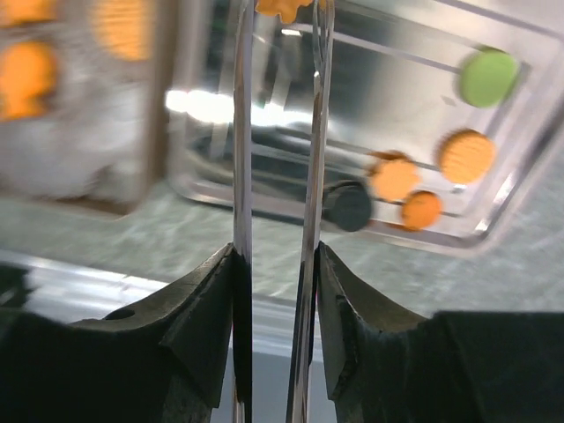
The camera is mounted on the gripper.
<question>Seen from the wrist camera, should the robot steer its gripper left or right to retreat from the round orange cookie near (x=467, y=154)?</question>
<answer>left</answer>
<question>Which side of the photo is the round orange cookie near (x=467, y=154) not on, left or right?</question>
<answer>left</answer>
